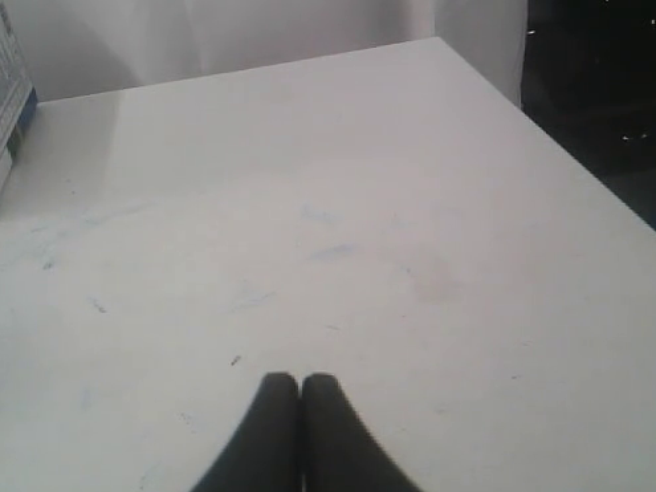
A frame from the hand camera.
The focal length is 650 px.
camera proximity the surface at x=133, y=186 vs the surface at x=485, y=281 - the surface at x=485, y=281
viewer distance to the surface at x=476, y=358 - 34.2 cm
the surface at x=100, y=204 camera range - 48.7 cm
foreground pick, the surface at x=571, y=175 vs the surface at x=305, y=33 - the surface at x=571, y=175
distance camera to the surface at x=437, y=236 - 43.5 cm
the surface at x=437, y=236–the surface at x=305, y=33 distance - 39.9 cm
